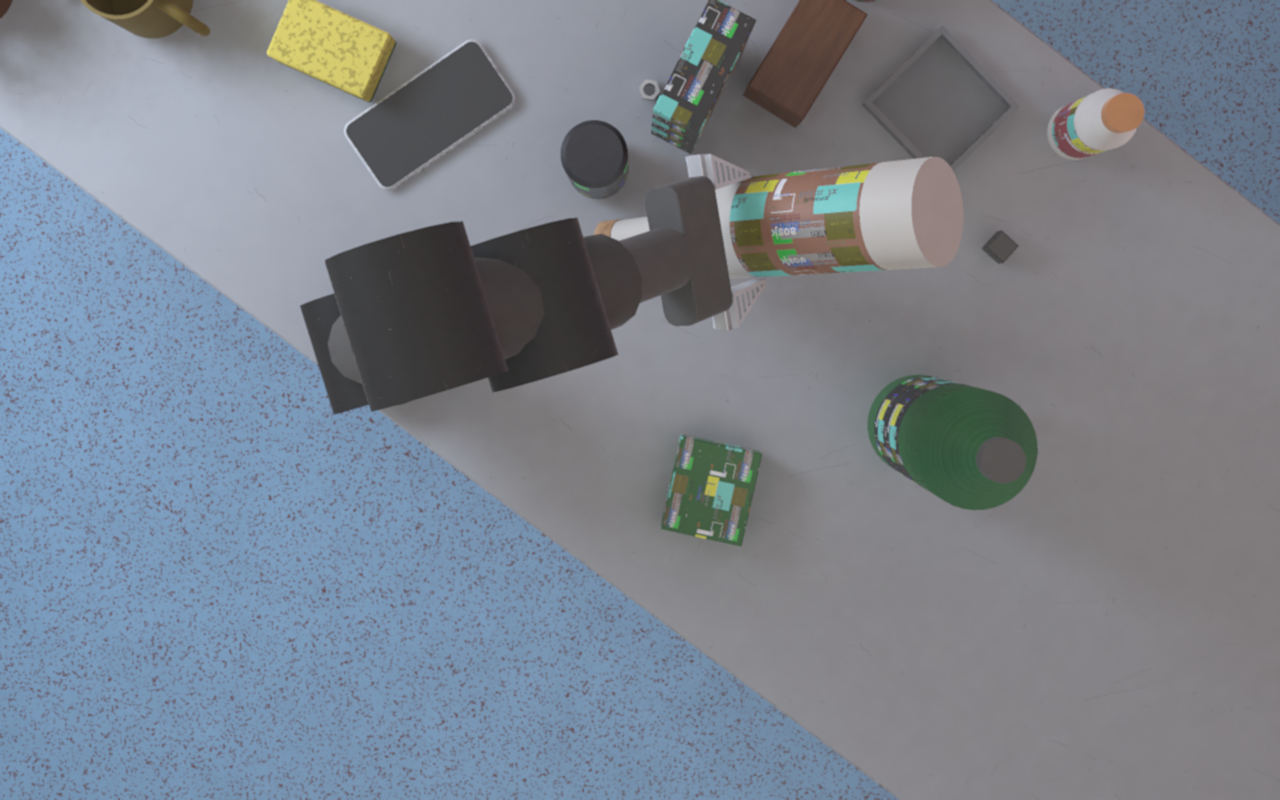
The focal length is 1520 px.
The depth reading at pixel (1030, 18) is 2.0 m.
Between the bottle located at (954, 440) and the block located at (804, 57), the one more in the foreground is the bottle.
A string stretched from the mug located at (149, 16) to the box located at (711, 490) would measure 0.6 m.
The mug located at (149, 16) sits 1.2 m from the camera.
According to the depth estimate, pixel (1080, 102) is 1.2 m from the camera.
